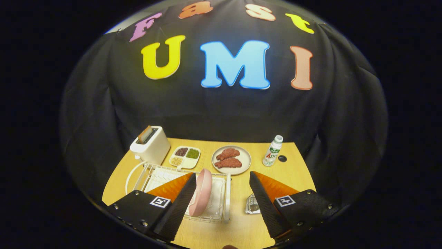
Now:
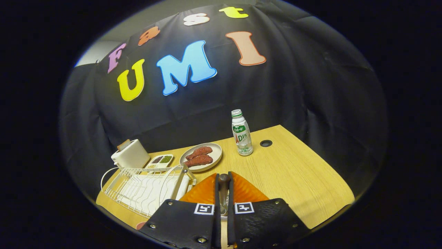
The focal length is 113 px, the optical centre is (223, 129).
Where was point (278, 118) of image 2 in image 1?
[293, 136]
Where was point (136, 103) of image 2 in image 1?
[162, 83]
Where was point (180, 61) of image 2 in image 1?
[233, 55]
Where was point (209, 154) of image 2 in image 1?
[237, 158]
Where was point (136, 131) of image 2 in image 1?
[155, 113]
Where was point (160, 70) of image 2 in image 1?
[203, 56]
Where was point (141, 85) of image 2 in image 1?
[174, 65]
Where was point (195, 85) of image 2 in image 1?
[241, 88]
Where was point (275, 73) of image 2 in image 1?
[311, 101]
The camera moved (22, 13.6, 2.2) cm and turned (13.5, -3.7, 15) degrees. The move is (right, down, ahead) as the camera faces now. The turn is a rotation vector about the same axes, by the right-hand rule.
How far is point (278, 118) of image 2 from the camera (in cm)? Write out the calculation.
Same point in image 1: (293, 136)
Lens distortion: too large to triangulate
Estimated depth: about 57.3 cm
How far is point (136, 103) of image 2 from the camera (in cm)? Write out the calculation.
Same point in image 1: (162, 83)
Lens distortion: too large to triangulate
Estimated depth: about 54.7 cm
